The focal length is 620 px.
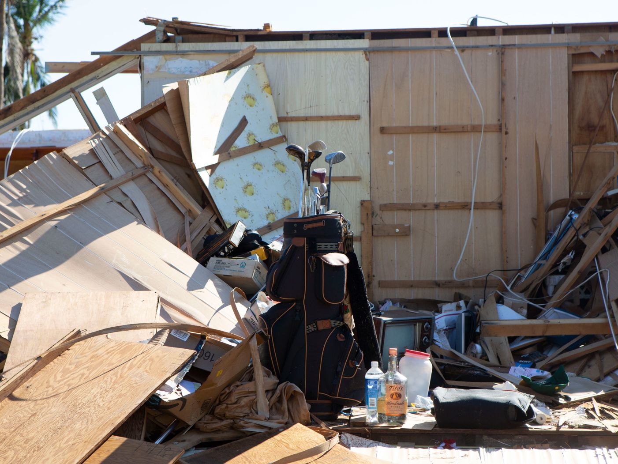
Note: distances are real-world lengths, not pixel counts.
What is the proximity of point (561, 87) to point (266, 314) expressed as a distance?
4.57 metres

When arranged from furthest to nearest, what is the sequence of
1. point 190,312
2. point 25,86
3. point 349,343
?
1. point 25,86
2. point 190,312
3. point 349,343

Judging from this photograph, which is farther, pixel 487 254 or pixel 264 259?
pixel 487 254

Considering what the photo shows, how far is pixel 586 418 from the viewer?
401 cm

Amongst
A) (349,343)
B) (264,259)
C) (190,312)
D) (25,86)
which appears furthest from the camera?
(25,86)

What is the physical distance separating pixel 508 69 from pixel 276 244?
3330 millimetres

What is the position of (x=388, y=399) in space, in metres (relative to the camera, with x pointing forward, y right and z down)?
(3.94, 0.50, 1.06)

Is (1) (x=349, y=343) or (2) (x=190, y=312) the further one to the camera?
(2) (x=190, y=312)

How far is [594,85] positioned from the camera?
6954 mm

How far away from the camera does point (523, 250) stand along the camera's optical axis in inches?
270

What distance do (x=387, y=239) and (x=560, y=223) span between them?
1.84 meters

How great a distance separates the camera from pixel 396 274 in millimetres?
6937

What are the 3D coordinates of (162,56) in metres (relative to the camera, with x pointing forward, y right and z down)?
(7.00, -1.65, -1.98)

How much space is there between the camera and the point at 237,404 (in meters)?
3.83

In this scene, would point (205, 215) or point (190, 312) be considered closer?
point (190, 312)

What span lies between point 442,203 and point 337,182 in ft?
3.91

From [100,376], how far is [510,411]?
242 cm

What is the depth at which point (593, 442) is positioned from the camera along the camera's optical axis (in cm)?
374

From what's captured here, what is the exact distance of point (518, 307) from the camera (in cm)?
594

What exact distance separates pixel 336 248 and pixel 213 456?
157cm

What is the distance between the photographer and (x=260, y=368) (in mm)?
3931

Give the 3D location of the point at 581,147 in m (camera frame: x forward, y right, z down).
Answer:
(6.93, 3.02, -0.93)

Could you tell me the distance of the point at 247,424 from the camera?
12.2 feet
